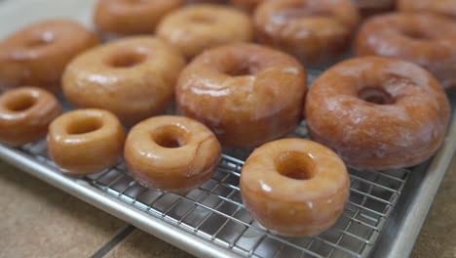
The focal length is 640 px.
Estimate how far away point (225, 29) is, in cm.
53.3
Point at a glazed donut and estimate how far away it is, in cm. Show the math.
Position in the image: (378, 112)
Edges: (306, 104), (448, 120)
Apparent size = sqrt((448 - 306)**2 + (120 - 104)**2) = 143 px
True size ~ 9.3 cm
Depth = focal length * true size / apparent size = 640 * 9.3 / 143 = 41.6 cm
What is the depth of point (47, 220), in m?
0.423
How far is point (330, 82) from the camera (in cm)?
43.3
